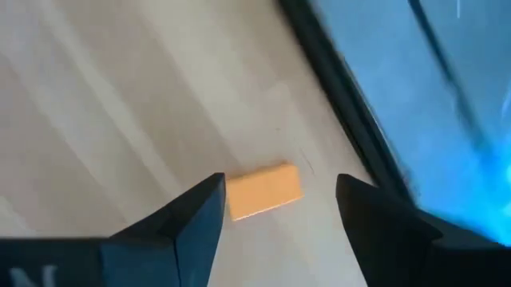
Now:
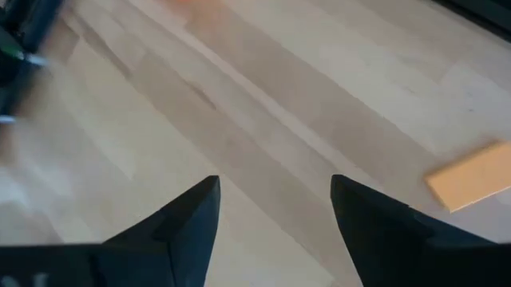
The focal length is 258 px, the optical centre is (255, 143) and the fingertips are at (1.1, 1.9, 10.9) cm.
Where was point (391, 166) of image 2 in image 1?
[196, 163]
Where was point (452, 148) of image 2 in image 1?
[255, 160]
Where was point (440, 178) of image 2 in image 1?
[237, 185]
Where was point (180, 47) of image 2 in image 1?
out of view
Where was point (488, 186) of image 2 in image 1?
[270, 201]
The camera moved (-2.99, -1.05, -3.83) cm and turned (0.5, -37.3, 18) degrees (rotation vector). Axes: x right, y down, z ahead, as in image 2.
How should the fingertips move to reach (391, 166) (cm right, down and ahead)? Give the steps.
Same point in image 1: (196, 163)
Lens distortion: small, but the shift is too small to rely on once the turn is undone
Depth by eye ≈ 22.8 cm
Right of the camera = (x - centre x) * depth / focal length = (391 - 255) * 22.8 / 258 = 12.0 cm
Down from the camera = (y - centre y) * depth / focal length = (166 - 143) * 22.8 / 258 = 2.0 cm
From the fingertips = (right, down, depth) - fingertips = (12.0, 2.0, 22.8) - (1.1, 1.9, 10.9) = (10.9, 0.1, 11.9) cm
Between the fingers? no
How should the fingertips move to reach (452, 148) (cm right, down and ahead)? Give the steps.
Same point in image 1: (255, 160)
Lens distortion: small
With the camera's turn undone = (255, 160) rotated by (-0.5, 37.3, -18) degrees = (456, 134)
Shift in y = 134 - 148 = -14 px
Pixels from centre = 134 - 143 = -9 px
Depth = (focal length * move down - pixels from centre * move ahead) / shift = (258 * (-1.05) - (-9) * (-3.83)) / (-14) = (-270.9 - 34.47) / (-14) = -305.37 / (-14) = 21.8 cm
Right of the camera ≈ 16.8 cm
Down from the camera ≈ 0.5 cm
From the fingertips = (right, down, depth) - fingertips = (16.8, 0.5, 21.8) - (1.1, 1.9, 10.9) = (15.7, -1.4, 10.9) cm
Between the fingers? no
